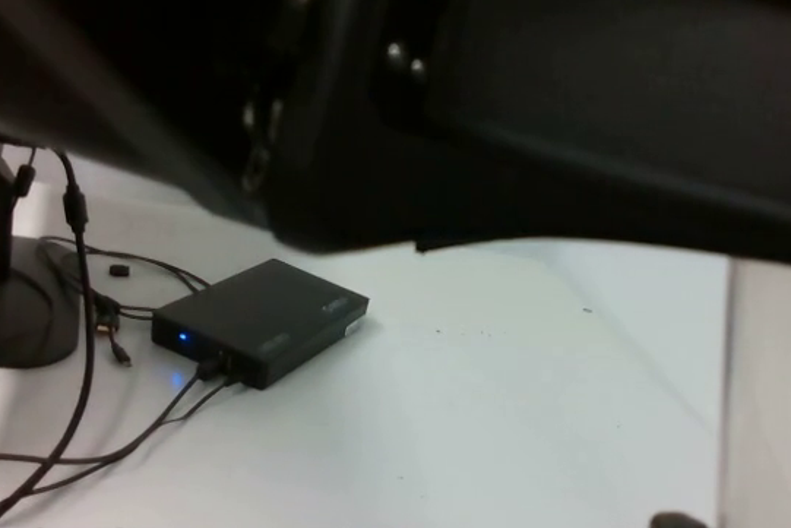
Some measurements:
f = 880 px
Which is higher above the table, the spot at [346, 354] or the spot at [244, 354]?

The spot at [244, 354]

